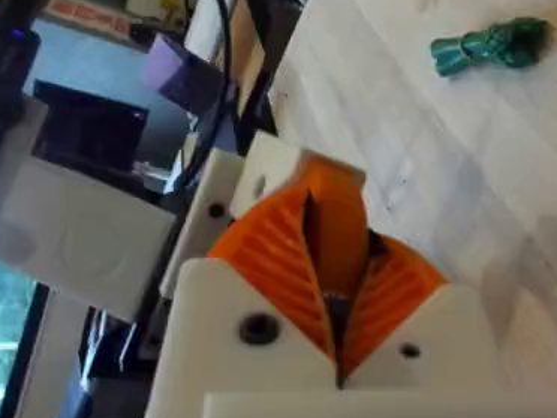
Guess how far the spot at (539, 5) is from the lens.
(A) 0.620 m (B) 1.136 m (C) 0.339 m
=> (C)
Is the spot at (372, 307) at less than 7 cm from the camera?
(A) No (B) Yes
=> (A)
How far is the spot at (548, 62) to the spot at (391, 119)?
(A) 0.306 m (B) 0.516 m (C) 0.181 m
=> (C)
